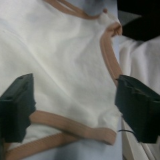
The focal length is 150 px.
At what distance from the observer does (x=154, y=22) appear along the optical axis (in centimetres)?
31.6

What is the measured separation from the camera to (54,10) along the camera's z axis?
244mm

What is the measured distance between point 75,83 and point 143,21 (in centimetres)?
25.2

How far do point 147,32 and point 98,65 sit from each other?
19.0cm

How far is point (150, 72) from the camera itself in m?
0.254

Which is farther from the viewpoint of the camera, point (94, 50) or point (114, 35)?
point (114, 35)

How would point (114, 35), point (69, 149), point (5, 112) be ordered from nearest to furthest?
point (5, 112)
point (69, 149)
point (114, 35)

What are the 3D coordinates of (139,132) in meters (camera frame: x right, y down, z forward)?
(0.031, 0.028, 0.081)

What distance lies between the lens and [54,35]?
20.9 cm

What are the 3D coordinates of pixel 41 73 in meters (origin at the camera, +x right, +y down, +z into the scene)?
(-0.046, -0.007, 0.166)

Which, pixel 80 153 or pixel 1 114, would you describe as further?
pixel 80 153

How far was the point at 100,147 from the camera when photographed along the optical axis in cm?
14.2

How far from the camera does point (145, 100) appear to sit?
0.253 ft

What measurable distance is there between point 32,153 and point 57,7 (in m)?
0.231

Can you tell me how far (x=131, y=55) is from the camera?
28.7cm

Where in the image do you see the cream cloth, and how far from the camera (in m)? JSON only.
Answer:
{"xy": [20, 50], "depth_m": 0.177}

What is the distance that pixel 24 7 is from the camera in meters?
0.228

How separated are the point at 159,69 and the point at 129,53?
0.062 metres
